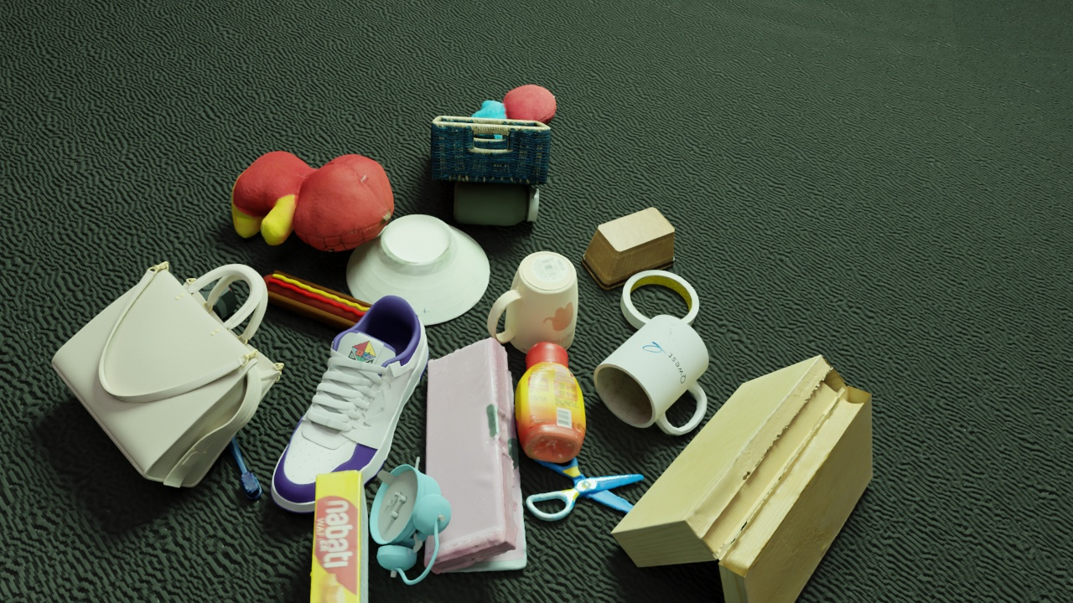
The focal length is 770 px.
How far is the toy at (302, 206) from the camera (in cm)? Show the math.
Edge pixels: (231, 197), (394, 205)
True span ≈ 19.8 cm
Span in the image = √((394 - 231)² + (205 - 197)²) = 163 px
Distance = focal length × true span / span in the image = 770 × 19.8 / 163 = 93.5 cm
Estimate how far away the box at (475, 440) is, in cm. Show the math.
Edge pixels: (465, 346), (483, 571)
True span ≈ 22.9 cm
Span in the image = √((483 - 465)² + (571 - 346)²) = 226 px
Distance = focal length × true span / span in the image = 770 × 22.9 / 226 = 78.0 cm
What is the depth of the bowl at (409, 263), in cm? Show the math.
Edge pixels: (346, 269), (490, 269)
True span ≈ 17.5 cm
Span in the image = 490 - 346 = 144 px
Distance = focal length × true span / span in the image = 770 × 17.5 / 144 = 93.6 cm
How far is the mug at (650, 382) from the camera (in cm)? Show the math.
Edge pixels: (665, 314), (666, 433)
True span ≈ 13.0 cm
Span in the image = √((666 - 665)² + (433 - 314)²) = 119 px
Distance = focal length × true span / span in the image = 770 × 13.0 / 119 = 84.1 cm
